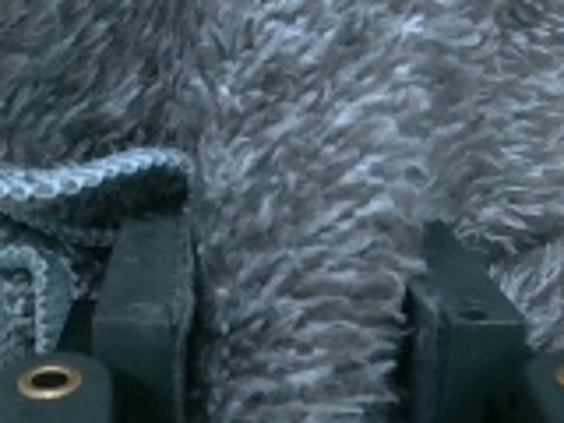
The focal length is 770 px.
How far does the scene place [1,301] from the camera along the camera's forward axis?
92mm

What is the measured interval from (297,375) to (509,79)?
0.186 feet

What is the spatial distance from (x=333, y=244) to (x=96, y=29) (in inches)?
1.49

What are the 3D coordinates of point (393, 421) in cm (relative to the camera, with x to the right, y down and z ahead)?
(1.1, 2.1, 8.0)

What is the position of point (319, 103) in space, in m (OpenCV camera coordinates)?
(0.004, -0.012, 0.084)

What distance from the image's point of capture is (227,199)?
0.084m

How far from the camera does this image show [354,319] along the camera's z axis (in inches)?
3.14

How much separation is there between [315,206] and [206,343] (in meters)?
0.019

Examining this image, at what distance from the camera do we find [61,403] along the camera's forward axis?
0.065 metres

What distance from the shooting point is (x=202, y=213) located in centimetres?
8.6

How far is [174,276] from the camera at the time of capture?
0.079 m

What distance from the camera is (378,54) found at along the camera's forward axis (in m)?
0.085

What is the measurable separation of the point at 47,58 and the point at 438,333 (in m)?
0.053

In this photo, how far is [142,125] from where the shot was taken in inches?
3.76

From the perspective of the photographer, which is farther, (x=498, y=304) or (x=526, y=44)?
(x=526, y=44)

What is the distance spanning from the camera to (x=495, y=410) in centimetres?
7.5

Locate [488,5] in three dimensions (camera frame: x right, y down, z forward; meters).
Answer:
(0.023, -0.023, 0.089)

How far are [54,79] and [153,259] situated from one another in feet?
0.083

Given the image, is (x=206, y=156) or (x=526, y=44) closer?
(x=206, y=156)

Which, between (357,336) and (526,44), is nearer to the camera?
(357,336)
